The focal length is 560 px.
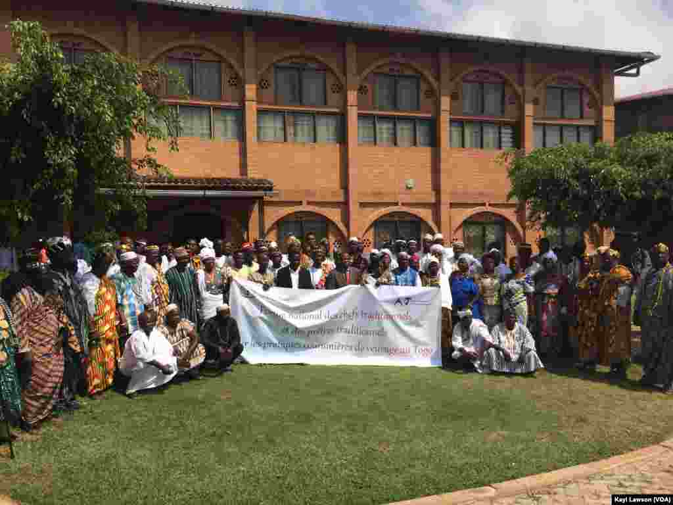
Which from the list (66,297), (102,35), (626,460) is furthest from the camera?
(102,35)

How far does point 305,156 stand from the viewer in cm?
1788

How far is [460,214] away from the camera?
19438mm

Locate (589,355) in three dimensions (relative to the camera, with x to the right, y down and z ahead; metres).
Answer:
(3.75, 1.53, 8.38)

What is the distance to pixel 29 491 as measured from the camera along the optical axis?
435 centimetres

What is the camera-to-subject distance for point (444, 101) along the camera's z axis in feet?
62.5

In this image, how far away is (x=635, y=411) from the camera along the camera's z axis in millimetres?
6602

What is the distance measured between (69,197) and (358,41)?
13.6 m

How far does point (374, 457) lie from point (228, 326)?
11.5 ft

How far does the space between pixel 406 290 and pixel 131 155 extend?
10.6m

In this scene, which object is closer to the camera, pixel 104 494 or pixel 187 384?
pixel 104 494

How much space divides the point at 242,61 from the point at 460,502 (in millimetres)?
15369

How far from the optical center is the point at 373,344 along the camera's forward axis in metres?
8.59

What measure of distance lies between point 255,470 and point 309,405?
5.67 ft

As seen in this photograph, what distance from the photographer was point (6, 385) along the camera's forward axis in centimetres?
517

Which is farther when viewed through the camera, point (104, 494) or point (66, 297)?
point (66, 297)

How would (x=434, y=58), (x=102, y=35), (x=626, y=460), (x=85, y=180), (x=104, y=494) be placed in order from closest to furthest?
(x=104, y=494) < (x=626, y=460) < (x=85, y=180) < (x=102, y=35) < (x=434, y=58)

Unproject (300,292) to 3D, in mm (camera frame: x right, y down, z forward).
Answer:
(-545, 615, 8586)

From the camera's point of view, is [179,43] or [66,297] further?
[179,43]

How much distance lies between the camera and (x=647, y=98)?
85.7 feet

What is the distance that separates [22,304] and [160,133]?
3.63 m

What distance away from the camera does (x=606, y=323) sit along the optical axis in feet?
26.8

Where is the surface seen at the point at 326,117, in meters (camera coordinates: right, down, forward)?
(-0.31, -4.35, 18.17)
